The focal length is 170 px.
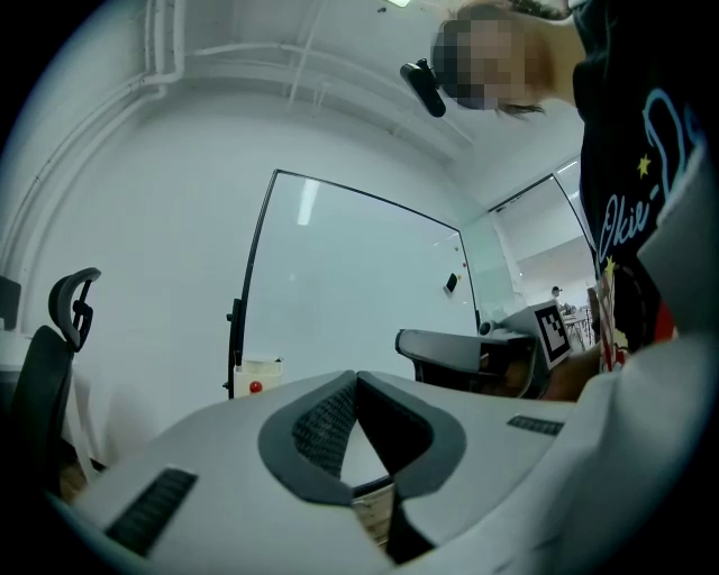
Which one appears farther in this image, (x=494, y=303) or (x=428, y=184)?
(x=428, y=184)

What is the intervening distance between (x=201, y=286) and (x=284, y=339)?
1.594 ft

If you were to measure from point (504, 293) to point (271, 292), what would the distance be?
1.719 metres

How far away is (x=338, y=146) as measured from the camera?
1.138 meters

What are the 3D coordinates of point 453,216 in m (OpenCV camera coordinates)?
(0.988, -0.748, 1.586)

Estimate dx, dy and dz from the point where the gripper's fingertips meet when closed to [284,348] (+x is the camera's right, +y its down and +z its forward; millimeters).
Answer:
(-223, 125, 338)

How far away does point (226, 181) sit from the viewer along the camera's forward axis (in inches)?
27.27

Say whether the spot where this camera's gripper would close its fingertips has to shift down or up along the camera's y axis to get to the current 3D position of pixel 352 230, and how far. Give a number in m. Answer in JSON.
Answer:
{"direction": "up", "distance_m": 0.270}

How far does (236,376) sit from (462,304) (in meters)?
0.994

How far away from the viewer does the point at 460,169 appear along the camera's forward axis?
180.3cm

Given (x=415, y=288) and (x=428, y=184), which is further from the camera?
(x=428, y=184)

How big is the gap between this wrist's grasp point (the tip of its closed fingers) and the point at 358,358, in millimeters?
464

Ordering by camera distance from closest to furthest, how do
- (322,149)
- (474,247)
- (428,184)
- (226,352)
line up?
(226,352) < (322,149) < (474,247) < (428,184)

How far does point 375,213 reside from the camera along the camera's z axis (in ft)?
2.312

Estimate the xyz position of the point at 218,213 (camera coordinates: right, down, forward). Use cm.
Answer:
(-69.2, -35.8, 65.1)

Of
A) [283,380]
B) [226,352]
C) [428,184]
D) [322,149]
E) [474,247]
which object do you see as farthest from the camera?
[428,184]

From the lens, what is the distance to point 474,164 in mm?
1606

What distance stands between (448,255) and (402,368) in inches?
25.68

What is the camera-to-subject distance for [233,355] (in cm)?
37.3

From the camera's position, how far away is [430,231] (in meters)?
0.850

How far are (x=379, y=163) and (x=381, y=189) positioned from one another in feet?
1.121

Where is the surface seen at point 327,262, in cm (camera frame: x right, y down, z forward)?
(-11.0, -8.3, 56.4)

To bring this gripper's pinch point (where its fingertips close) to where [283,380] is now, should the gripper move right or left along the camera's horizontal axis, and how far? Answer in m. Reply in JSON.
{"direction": "left", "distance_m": 0.225}

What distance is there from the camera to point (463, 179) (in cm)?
177.7

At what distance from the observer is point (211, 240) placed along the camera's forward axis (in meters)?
0.615

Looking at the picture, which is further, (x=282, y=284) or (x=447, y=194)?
(x=447, y=194)

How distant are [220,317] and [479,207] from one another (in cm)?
236.3
